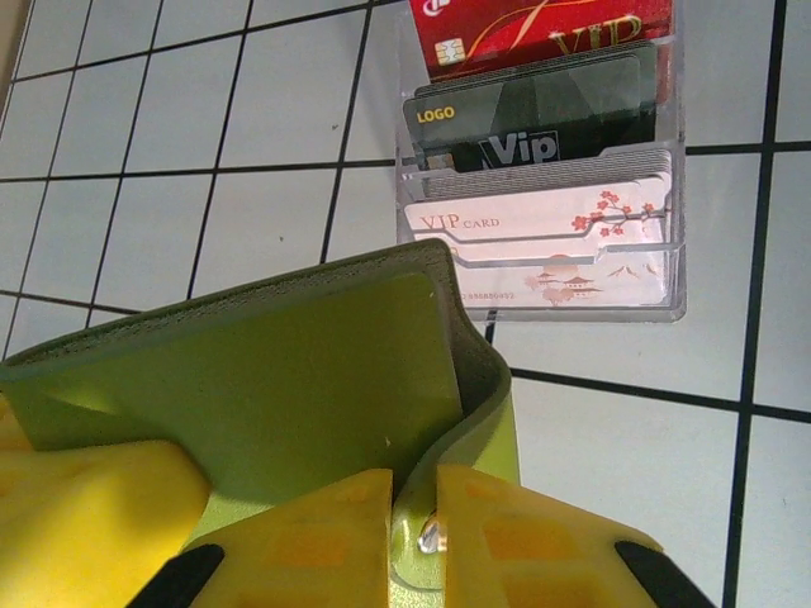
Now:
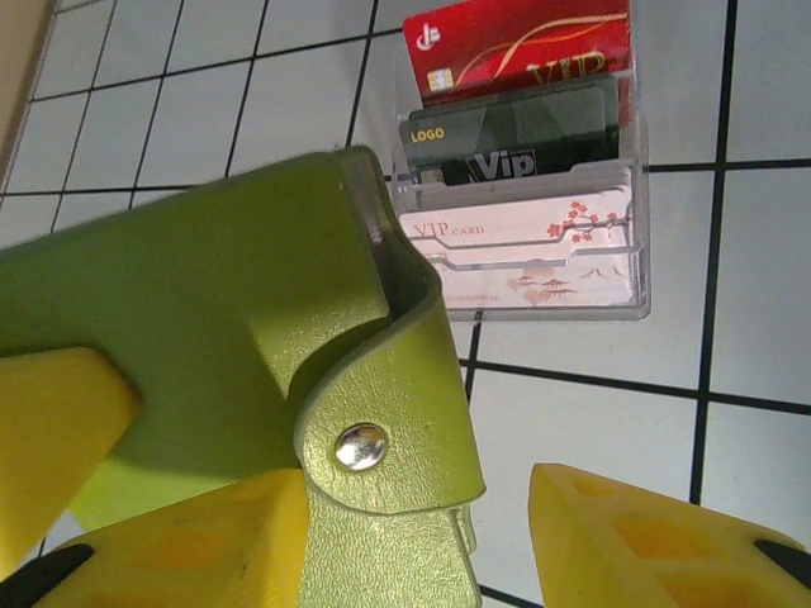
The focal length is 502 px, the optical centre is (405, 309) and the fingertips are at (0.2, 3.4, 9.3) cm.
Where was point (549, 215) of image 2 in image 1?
[575, 206]
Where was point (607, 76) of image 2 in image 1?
[645, 44]
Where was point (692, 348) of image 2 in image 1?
[733, 355]
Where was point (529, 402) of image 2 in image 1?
[546, 411]
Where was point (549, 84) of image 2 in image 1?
[575, 54]
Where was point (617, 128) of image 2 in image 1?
[654, 105]
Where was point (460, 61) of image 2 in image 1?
[473, 29]
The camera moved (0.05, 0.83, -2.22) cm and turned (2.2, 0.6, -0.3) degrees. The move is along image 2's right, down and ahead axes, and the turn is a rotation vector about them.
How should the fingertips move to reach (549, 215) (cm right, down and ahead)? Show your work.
In image 1: (575, 206)
Lens distortion: small, but the point shifts too little to triangulate reliably
Estimated depth: about 19.7 cm
Right of the camera = (x - centre x) * depth / focal length = (549 - 405) * 19.7 / 502 = 5.7 cm
Down from the camera = (y - centre y) * depth / focal length = (215 - 309) * 19.7 / 502 = -3.7 cm
From the fingertips = (right, down, depth) - fingertips = (5.7, -3.7, 19.7) - (0.2, 3.4, 9.3) = (5.5, -7.1, 10.4) cm
Between the fingers? no
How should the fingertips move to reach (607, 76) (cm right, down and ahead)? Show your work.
In image 1: (645, 44)
Lens distortion: small
Corrected for the turn = (645, 44) rotated by (-2.2, -0.6, 0.3) degrees = (635, 71)
Parallax in x = 635 - 607 = 28 px
Pixels from centre = 635 - 405 = 230 px
Depth = (focal length * move right - pixels from centre * move ahead) / parallax = (502 * 0.05 - 230 * (-2.22)) / 28 = (25.1 - (-510.6)) / 28 = 535.7 / 28 = 19.1 cm
Right of the camera: about 7.8 cm
Down from the camera: about -9.0 cm
From the fingertips = (right, down, depth) - fingertips = (7.8, -9.0, 19.1) - (0.2, 3.4, 9.3) = (7.6, -12.4, 9.8) cm
Between the fingers? no
